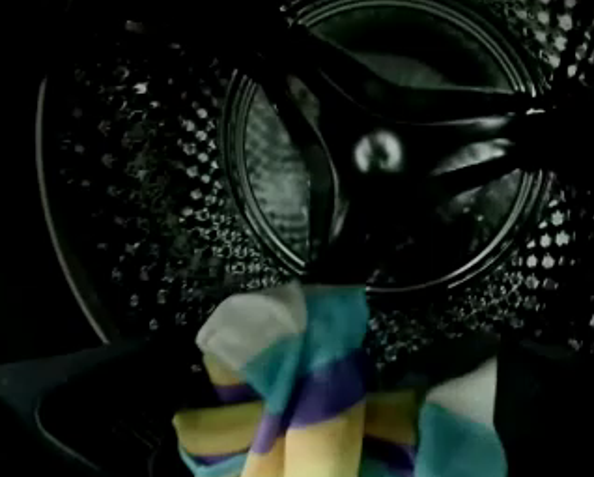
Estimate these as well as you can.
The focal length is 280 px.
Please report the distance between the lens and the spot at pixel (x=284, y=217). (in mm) 503
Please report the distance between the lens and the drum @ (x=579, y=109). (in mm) 199
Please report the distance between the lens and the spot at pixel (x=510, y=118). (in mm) 301
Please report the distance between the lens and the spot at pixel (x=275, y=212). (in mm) 506
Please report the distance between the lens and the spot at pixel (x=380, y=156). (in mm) 419
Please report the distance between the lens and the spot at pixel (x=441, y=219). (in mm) 405
